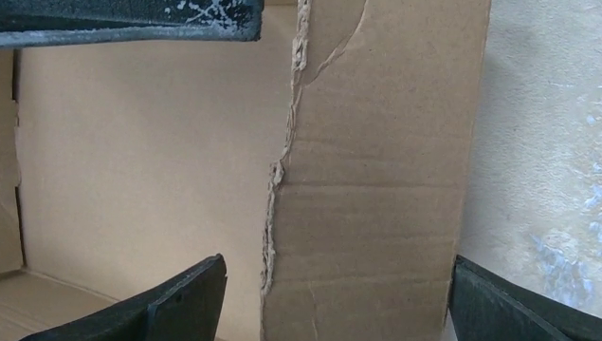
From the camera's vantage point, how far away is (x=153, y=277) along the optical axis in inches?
10.08

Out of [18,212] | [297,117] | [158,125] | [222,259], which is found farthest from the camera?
[18,212]

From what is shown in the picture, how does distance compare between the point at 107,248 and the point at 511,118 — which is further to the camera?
the point at 107,248

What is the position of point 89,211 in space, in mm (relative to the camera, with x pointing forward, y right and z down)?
(278, -136, 27)

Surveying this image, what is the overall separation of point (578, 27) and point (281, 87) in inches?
4.99

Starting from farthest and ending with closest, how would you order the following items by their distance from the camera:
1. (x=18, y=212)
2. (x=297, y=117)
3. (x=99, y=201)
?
(x=18, y=212) > (x=99, y=201) > (x=297, y=117)

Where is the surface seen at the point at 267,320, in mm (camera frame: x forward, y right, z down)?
(113, -9, 41)

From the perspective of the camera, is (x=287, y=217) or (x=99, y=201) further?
(x=99, y=201)

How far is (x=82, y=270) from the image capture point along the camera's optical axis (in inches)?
11.29

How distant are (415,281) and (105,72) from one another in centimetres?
22.4

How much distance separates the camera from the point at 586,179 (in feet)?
0.472

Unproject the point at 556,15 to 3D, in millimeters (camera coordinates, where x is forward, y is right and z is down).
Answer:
(144, 95, -58)

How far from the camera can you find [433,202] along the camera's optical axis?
11.8cm

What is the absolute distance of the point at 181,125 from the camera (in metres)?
0.234

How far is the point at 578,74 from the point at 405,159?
85mm

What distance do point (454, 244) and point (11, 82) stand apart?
305mm

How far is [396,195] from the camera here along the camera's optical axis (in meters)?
0.115

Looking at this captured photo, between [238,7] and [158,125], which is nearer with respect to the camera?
[238,7]

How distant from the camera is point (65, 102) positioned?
0.912 ft

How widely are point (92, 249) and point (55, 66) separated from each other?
0.120 metres

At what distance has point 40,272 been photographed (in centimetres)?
30.9

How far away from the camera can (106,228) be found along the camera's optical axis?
0.891 feet

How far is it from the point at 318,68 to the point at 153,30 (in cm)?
4.5
